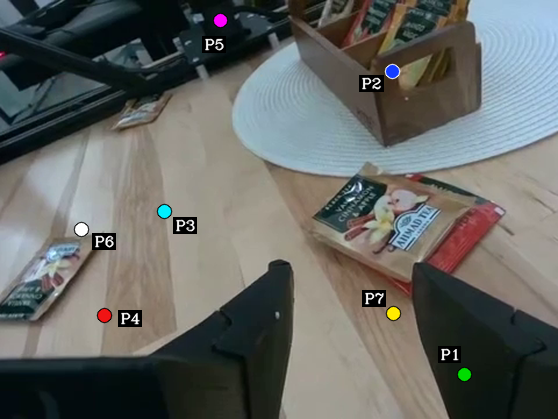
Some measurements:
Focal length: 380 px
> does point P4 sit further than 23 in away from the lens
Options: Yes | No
No
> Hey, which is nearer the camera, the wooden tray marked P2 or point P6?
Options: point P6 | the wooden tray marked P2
the wooden tray marked P2
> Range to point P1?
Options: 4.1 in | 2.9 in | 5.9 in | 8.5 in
2.9 in
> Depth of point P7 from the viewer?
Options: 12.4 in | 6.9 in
6.9 in
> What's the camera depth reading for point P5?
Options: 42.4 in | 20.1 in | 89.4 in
20.1 in
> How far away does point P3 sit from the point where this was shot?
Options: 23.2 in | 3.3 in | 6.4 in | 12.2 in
12.2 in
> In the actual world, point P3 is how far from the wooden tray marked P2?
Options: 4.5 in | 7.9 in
7.9 in
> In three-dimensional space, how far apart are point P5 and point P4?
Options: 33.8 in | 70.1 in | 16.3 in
16.3 in
